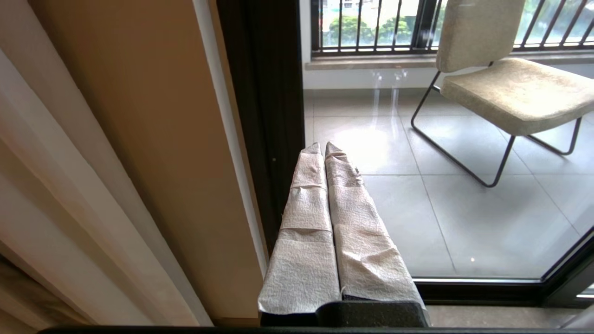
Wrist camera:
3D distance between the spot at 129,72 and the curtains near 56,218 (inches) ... 9.3
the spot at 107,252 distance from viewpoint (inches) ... 20.2
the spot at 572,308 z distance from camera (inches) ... 43.2
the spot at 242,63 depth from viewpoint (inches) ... 20.4
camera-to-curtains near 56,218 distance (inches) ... 17.1
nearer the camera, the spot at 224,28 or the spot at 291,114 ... spot at 224,28
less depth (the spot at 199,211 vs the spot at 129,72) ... spot at 129,72
